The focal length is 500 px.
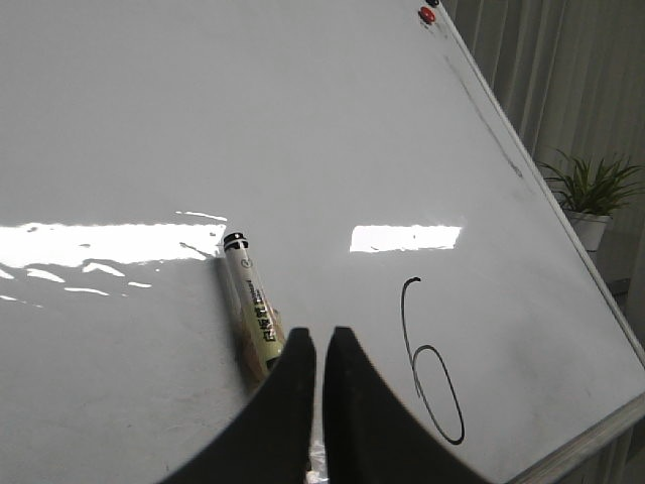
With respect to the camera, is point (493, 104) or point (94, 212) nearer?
point (94, 212)

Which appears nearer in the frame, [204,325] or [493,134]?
[204,325]

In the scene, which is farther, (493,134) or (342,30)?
(493,134)

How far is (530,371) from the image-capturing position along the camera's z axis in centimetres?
43.7

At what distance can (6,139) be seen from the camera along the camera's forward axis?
258 millimetres

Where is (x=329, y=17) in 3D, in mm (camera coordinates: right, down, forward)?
(6, -224, 548)

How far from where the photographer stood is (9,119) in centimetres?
26.4

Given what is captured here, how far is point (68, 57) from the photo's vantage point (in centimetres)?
30.8

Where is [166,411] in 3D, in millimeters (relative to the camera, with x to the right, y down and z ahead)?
(-75, 91, 240)

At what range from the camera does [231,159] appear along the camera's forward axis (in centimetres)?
34.7

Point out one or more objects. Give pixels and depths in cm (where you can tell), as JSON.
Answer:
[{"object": "potted plant", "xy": [590, 192]}, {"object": "marker", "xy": [252, 308], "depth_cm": 28.3}]

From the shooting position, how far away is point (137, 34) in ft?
1.168

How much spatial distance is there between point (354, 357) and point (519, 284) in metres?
0.446

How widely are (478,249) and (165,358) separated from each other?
330 millimetres

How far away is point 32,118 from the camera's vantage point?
0.272 m

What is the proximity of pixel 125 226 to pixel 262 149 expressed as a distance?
129mm

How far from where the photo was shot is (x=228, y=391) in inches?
10.35

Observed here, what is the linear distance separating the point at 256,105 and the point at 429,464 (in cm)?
35.7
